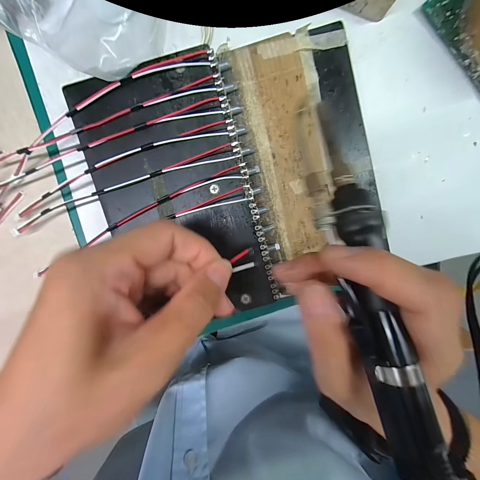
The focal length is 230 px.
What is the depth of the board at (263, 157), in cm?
19.2
